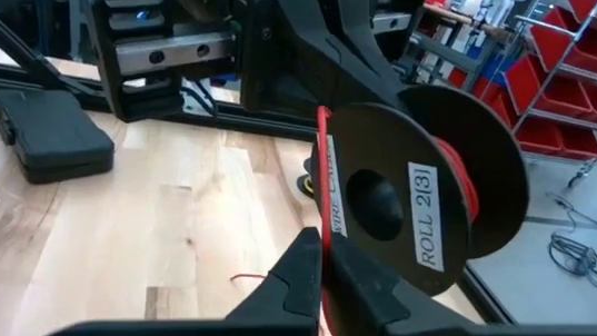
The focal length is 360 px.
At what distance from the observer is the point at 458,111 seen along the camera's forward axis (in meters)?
0.120

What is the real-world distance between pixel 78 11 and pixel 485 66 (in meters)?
3.018

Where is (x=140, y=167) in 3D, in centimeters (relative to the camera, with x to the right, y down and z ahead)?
(-20.1, -0.1, 45.2)

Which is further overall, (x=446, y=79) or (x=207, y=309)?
(x=446, y=79)

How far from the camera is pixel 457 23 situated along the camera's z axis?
3.600m

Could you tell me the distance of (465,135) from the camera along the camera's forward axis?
0.389ft

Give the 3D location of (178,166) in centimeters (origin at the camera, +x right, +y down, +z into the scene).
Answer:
(-16.2, -0.2, 47.9)

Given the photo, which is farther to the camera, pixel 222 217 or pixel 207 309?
pixel 222 217

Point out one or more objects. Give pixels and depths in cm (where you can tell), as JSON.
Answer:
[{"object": "labelled disc", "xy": [394, 198], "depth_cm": 12.2}, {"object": "thin red cord", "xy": [322, 164]}]

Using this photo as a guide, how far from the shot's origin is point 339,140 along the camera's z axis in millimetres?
127

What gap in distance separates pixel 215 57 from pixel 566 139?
368.8cm

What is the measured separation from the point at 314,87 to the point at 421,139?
70mm

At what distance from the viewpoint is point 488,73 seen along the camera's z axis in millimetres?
3053

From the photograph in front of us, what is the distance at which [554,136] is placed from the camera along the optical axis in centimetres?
291.9

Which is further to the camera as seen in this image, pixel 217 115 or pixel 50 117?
pixel 217 115

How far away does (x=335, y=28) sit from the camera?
0.165 metres

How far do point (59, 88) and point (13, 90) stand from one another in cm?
6.0

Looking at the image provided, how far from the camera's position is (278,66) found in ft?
0.548
